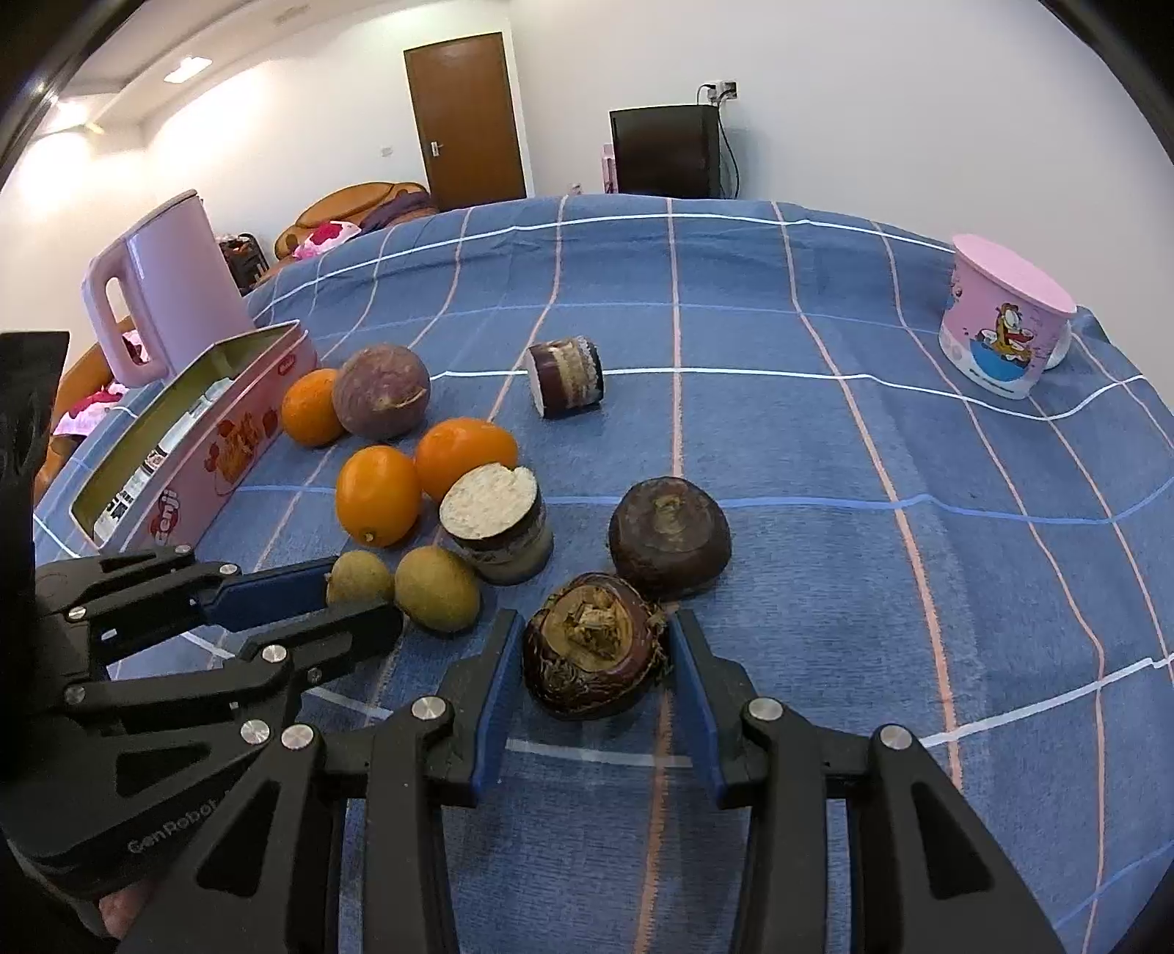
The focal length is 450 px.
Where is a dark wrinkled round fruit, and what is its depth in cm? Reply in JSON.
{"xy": [593, 650], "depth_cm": 10.5}
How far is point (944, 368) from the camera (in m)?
0.22
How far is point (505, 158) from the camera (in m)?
3.16
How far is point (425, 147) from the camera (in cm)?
278.6
